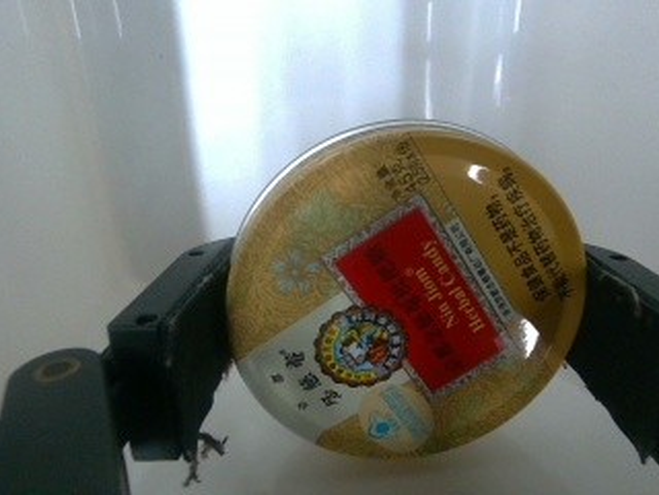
depth from camera for the spot at column 622, row 262 -> Around 8.4 cm.
Is the spot at column 147, row 213 farther from the camera than the round gold candy tin @ column 408, row 287, or is it the other way around? -> The spot at column 147, row 213 is further away.
How far back from the lens is the spot at column 530, row 295? -> The camera is 8.1 cm from the spot at column 530, row 295.
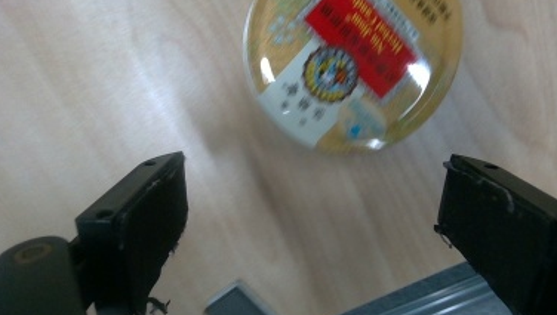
depth from camera for the round tin @ column 353, row 61 -> Around 10.3 cm.
Is the spot at column 218, row 269 farther from the camera than the spot at column 374, row 132, or is it the other way around? -> The spot at column 218, row 269 is further away.
How far back from the lens is the spot at column 458, row 147? -> The camera is 13.9 cm from the spot at column 458, row 147.
